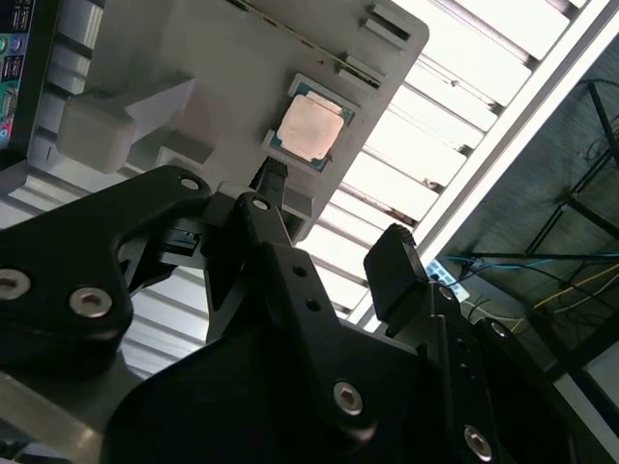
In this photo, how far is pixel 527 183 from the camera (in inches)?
47.52

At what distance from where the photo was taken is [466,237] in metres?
1.293

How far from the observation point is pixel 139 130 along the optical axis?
0.224m

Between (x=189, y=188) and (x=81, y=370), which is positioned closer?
(x=81, y=370)

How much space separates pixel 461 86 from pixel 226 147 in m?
0.197

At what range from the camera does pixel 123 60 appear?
290 mm

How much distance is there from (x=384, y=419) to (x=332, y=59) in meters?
0.271

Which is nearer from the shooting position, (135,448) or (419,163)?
(135,448)

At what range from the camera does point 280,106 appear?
0.304 m

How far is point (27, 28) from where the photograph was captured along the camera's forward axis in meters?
0.266

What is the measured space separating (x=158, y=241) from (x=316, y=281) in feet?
0.146

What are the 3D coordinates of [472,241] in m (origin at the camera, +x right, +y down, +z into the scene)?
(0.559, 0.041, 1.299)

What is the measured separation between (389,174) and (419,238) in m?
0.072

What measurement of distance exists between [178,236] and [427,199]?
0.284 m

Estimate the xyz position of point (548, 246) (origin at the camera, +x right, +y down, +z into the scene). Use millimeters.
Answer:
(812, 60, 1280)

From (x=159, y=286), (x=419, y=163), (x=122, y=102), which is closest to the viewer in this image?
(x=122, y=102)

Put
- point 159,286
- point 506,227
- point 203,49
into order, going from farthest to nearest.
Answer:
point 506,227, point 159,286, point 203,49

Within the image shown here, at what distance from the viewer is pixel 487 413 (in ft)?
0.251

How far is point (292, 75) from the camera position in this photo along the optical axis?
0.294 m

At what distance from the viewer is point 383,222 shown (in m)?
0.360

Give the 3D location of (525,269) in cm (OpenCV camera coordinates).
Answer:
(74.9, 13.8, 130.9)
